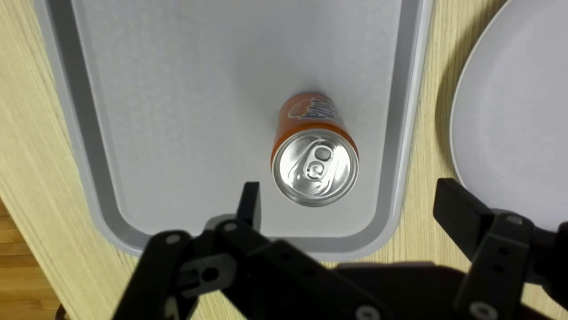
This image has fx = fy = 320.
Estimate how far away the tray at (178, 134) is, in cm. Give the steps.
Actual span ≈ 30.5 cm
Opposite edges: (68, 130), (412, 130)
Span in pixels = 412 - 68 = 344 px
Depth = focal length * actual span / span in pixels = 320 * 30.5 / 344 = 28.4 cm
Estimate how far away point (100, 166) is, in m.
0.312
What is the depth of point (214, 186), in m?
0.325
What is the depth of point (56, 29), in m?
0.260
